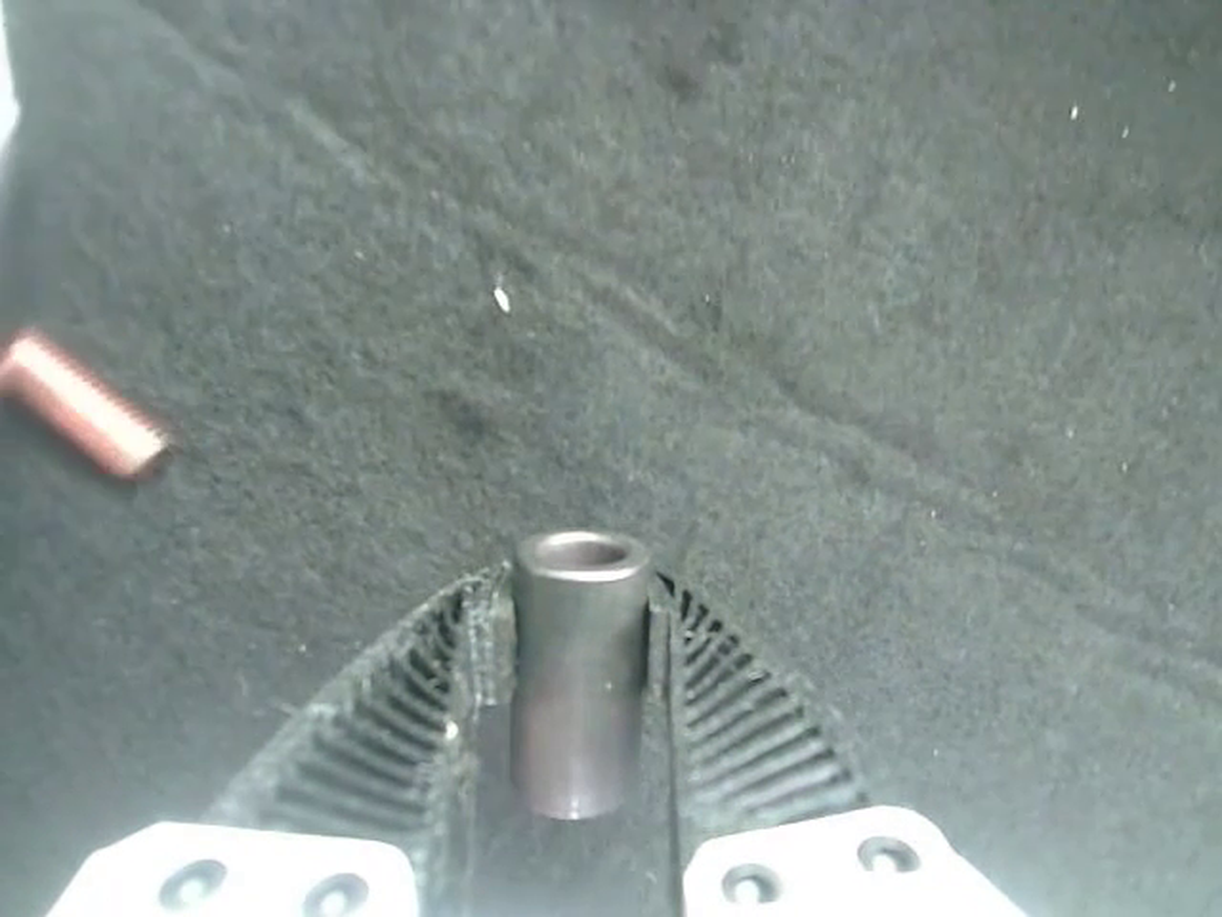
How much does the short dark grey metal sleeve at (x=579, y=581) measure along its longest side in centimetres?
approximately 4.0cm
width of the short dark grey metal sleeve at (x=579, y=581) in centimetres?
approximately 1.8cm
Estimate how far from the lens the copper bolt at (x=44, y=377) is. Give it in centimetres.
approximately 13.8cm
Work out how far the short dark grey metal sleeve at (x=579, y=581) is from the camera's viewpoint. Give it in centimetres.
approximately 11.1cm
